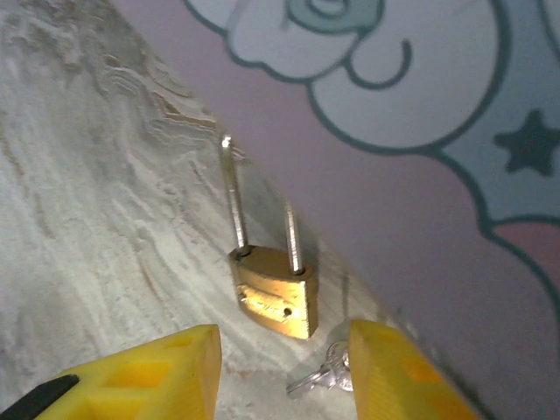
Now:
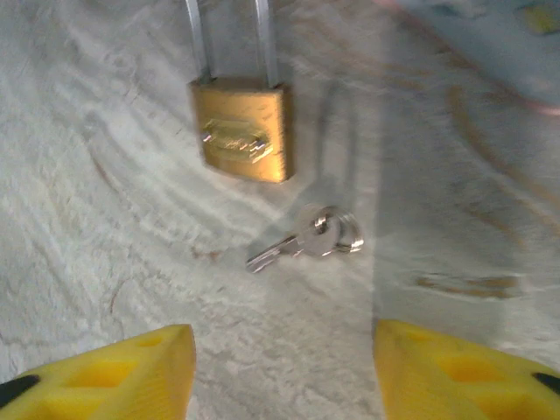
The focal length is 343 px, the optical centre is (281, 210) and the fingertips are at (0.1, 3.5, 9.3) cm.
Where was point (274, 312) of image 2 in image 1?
out of view
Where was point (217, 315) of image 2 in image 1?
out of view
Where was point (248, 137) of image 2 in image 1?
[279, 306]
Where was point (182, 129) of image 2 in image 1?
[221, 259]
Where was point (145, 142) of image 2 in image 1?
[188, 263]
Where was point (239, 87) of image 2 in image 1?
[271, 271]
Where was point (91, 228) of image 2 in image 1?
[137, 328]
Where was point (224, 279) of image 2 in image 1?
[252, 397]
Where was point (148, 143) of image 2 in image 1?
[190, 264]
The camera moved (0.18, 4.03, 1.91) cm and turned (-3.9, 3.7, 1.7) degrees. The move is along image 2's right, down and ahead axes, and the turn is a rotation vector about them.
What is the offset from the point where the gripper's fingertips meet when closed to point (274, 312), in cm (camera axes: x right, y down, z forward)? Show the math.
In image 1: out of view, so can't triangulate
Depth ~ 10.9 cm
Right of the camera = (x - centre x) * depth / focal length = (274 - 281) * 10.9 / 343 = -0.2 cm
Down from the camera = (y - centre y) * depth / focal length = (312 - 210) * 10.9 / 343 = 3.2 cm
From the fingertips = (right, down, depth) - fingertips = (-0.2, 3.2, 10.9) - (0.1, 3.5, 9.3) = (-0.3, -0.3, 1.6) cm
Is that point where the fingertips would close? no
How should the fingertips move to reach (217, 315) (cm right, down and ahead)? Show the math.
In image 1: out of view, so can't triangulate
Depth ~ 11.9 cm
Right of the camera = (x - centre x) * depth / focal length = (217 - 281) * 11.9 / 343 = -2.2 cm
Down from the camera = (y - centre y) * depth / focal length = (315 - 210) * 11.9 / 343 = 3.6 cm
From the fingertips = (right, down, depth) - fingertips = (-2.2, 3.6, 11.9) - (0.1, 3.5, 9.3) = (-2.3, 0.1, 2.6) cm
Is that point where the fingertips would close? no
